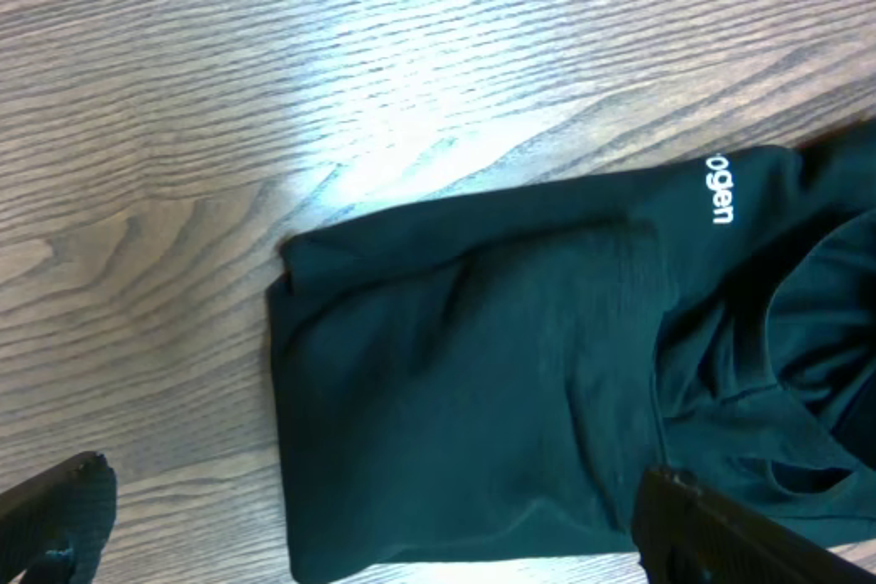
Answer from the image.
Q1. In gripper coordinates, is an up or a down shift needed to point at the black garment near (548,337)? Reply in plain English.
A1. Go down.

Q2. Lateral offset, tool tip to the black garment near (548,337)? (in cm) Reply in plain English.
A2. Maybe 7.1 cm to the right.

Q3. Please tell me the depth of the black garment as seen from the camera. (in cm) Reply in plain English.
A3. The camera is 22.3 cm from the black garment.

